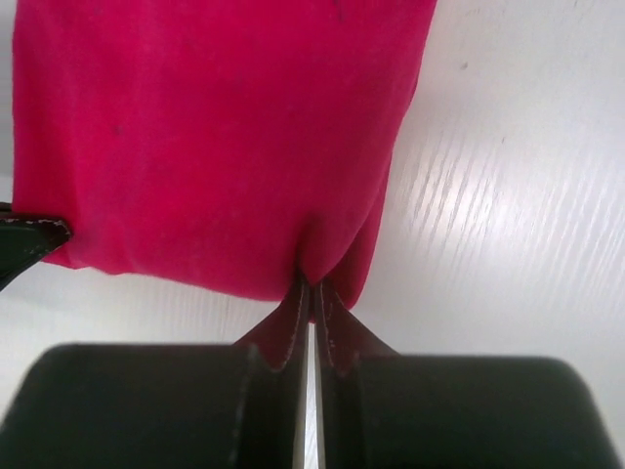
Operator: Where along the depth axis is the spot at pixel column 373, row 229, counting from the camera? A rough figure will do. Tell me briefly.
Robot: The camera is separated from the spot at pixel column 373, row 229 by 18 cm.
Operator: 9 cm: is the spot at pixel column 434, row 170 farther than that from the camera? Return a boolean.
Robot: true
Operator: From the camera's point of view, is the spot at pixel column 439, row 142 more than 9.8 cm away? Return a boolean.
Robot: true
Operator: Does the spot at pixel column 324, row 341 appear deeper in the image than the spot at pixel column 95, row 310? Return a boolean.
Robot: false
